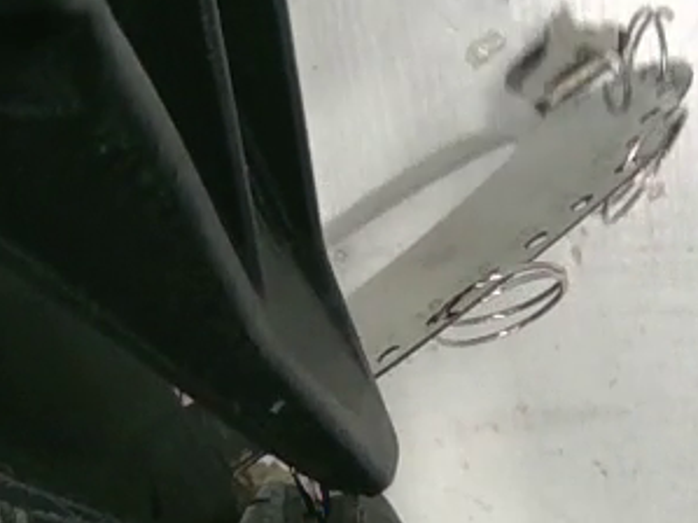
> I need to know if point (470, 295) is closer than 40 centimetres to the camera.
yes
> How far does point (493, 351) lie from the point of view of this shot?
30.6 centimetres
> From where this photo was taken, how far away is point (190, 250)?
7.9 centimetres
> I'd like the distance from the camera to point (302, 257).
11.8 centimetres
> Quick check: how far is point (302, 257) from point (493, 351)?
19.6 centimetres
